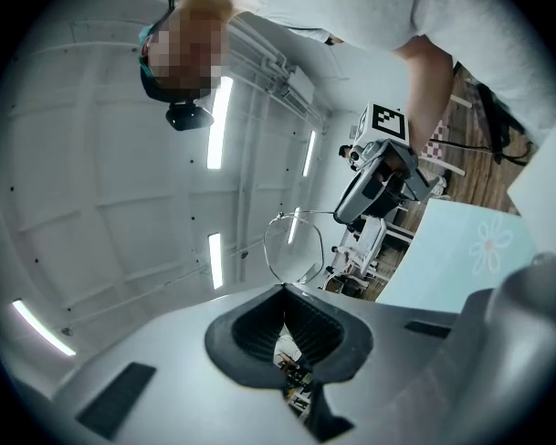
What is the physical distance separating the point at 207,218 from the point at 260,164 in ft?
5.842

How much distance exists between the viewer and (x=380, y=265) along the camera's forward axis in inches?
111.70

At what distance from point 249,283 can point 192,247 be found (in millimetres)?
2249

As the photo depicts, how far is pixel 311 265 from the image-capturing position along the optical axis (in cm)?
507.1

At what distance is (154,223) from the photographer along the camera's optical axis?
1957mm

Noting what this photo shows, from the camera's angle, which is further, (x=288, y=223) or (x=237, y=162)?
(x=288, y=223)

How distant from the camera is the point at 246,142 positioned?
268.6cm

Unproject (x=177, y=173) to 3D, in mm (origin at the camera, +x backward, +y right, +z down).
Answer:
(-1993, -1731, -840)

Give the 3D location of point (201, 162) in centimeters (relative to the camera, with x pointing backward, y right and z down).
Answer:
(-223.6, -142.0, -110.9)

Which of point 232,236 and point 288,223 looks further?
point 288,223

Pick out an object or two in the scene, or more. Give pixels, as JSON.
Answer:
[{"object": "glasses", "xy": [294, 249]}]

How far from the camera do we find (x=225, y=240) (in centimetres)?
333.0

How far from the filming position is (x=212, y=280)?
2.266 metres

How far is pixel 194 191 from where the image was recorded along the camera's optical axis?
2346 millimetres

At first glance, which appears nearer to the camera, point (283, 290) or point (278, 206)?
point (283, 290)

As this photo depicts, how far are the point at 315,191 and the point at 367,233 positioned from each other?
322.7 cm

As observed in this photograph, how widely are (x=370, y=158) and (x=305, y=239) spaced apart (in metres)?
5.452

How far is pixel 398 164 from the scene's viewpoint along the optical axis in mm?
139
